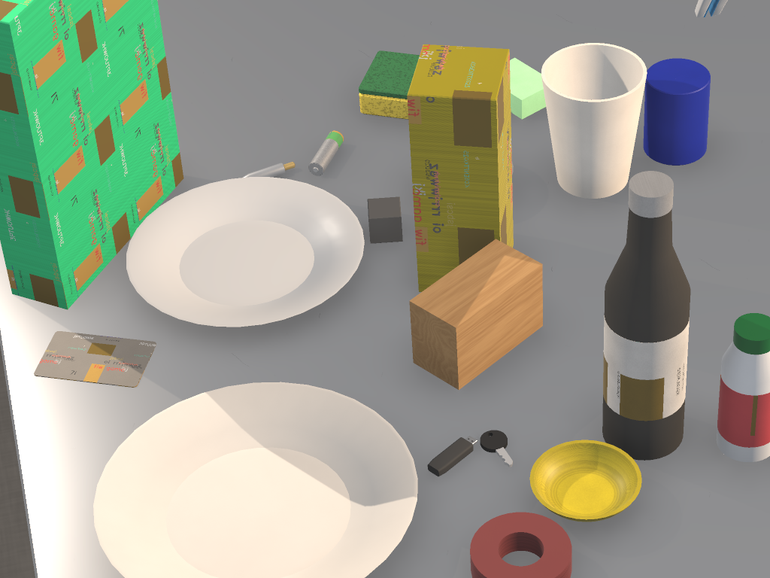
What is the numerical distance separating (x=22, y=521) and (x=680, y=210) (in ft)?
3.546

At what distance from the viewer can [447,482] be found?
4.917 feet

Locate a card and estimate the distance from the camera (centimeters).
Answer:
[95,359], 162.4 centimeters

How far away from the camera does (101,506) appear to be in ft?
4.813

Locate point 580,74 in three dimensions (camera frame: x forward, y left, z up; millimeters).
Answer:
(1748, -166, 183)

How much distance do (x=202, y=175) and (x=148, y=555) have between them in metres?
0.462

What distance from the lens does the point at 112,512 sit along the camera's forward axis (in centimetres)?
146.7

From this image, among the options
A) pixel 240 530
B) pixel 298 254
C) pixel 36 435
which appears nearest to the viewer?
pixel 240 530

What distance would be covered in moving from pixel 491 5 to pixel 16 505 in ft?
3.046

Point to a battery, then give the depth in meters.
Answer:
[325, 153], 1.799 meters

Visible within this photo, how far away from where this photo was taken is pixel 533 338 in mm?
1616

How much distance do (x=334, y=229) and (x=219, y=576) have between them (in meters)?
0.384

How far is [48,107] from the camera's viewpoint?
5.163ft

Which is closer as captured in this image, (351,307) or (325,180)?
(351,307)

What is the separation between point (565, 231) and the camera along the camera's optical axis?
5.634 ft

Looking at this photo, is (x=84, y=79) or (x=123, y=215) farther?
(x=123, y=215)

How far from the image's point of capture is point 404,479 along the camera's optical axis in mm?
1473

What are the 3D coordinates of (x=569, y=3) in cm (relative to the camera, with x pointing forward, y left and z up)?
(198.9, -17.9, 27.7)

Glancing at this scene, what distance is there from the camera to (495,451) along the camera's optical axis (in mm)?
1519
